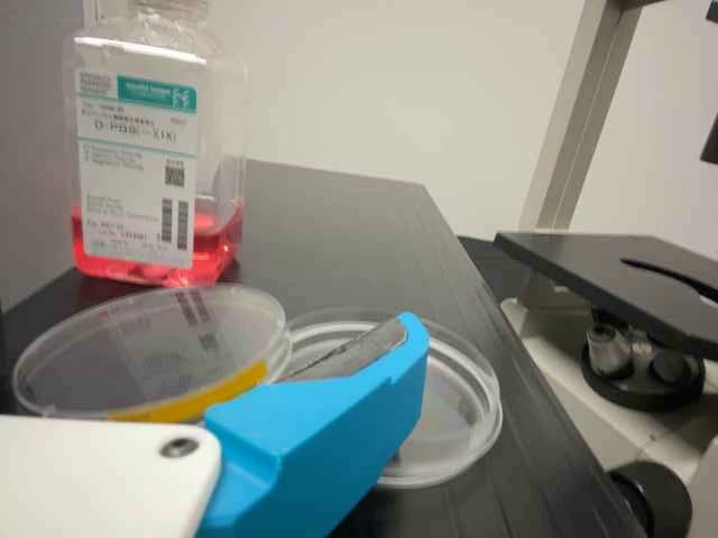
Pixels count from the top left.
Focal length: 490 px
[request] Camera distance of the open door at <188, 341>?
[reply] open door not found
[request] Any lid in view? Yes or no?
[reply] yes
